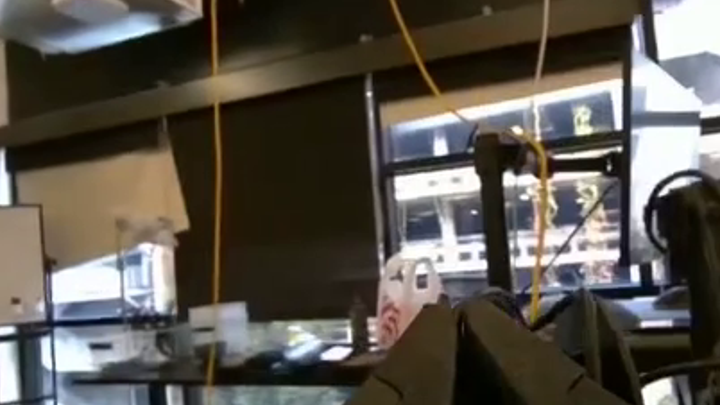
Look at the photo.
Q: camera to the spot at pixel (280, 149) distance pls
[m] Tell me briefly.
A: 3.61m from the camera.
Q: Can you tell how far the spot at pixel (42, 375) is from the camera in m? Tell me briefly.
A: 4.03m or so.
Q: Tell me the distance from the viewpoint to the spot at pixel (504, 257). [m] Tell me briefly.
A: About 1.11m.
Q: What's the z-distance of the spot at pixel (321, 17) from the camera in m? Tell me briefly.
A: About 3.60m.
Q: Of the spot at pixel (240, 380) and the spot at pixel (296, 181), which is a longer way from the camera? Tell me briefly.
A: It's the spot at pixel (296, 181).
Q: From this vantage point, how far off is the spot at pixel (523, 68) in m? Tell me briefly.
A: The camera is 3.24m from the spot at pixel (523, 68).
